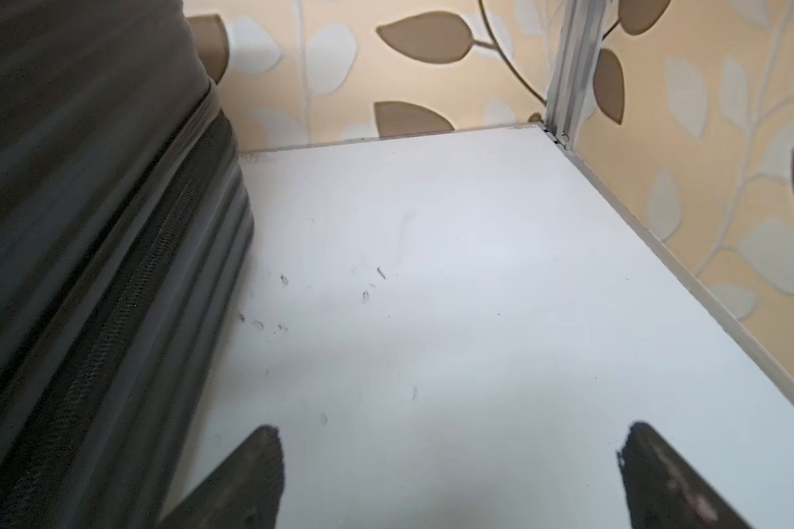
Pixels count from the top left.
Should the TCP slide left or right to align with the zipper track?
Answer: Left.
